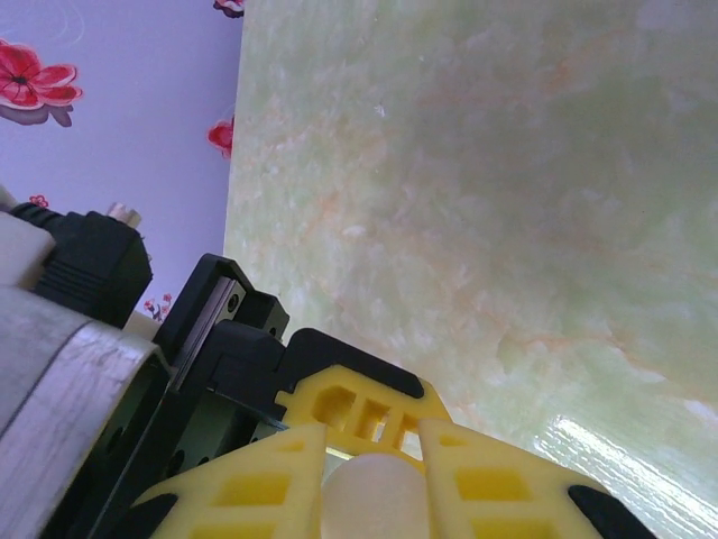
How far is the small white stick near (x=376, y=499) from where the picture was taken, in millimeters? 86mm
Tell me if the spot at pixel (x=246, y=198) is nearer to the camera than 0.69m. yes
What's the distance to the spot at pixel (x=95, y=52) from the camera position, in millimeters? 539mm
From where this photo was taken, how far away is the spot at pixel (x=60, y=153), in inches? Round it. 21in
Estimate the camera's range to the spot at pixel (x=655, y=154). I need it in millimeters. 166mm
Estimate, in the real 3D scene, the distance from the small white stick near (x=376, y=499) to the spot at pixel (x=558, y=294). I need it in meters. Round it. 0.15m
